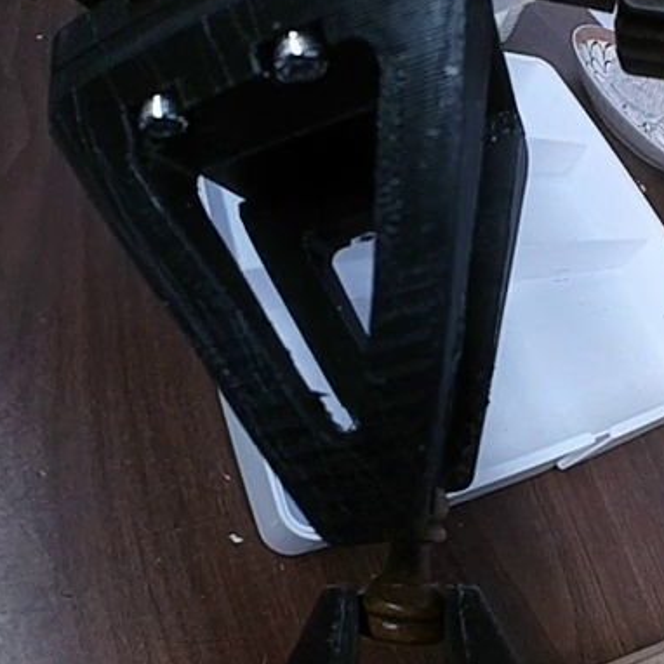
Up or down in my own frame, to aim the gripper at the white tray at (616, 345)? Down.
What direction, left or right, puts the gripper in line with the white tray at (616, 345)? Right.
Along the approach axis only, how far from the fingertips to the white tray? 23 centimeters.
